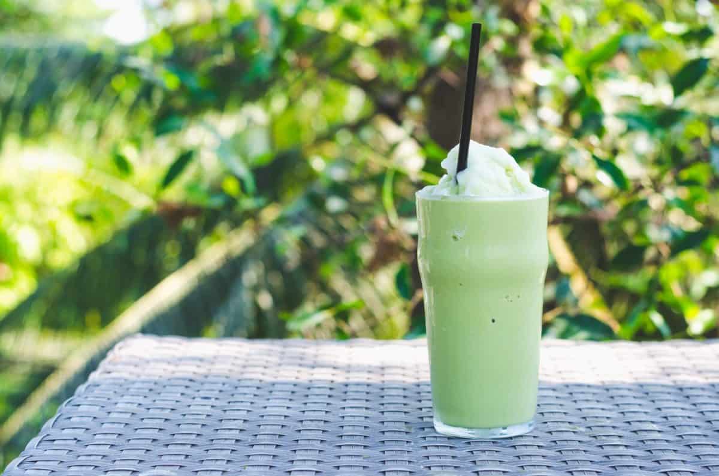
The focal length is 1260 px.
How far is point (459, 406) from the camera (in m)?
0.817
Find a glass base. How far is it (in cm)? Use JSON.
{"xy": [484, 431], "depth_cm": 81.7}
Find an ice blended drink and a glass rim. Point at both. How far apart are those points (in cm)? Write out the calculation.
Ice blended drink: pixel (483, 292), depth ≈ 80.4 cm
Glass rim: pixel (482, 198), depth ≈ 79.5 cm
Difference in the image plane ≈ 6.0 cm
Depth difference = 80.4 - 79.5 = 0.9 cm
Total distance = sqrt(difference in the image plane^2 + depth difference^2) = sqrt(6.0^2 + 0.9^2) = 6.1 cm
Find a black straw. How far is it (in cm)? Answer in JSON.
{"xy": [468, 98], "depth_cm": 78.4}
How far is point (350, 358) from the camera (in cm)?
99.3
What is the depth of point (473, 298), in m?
0.806
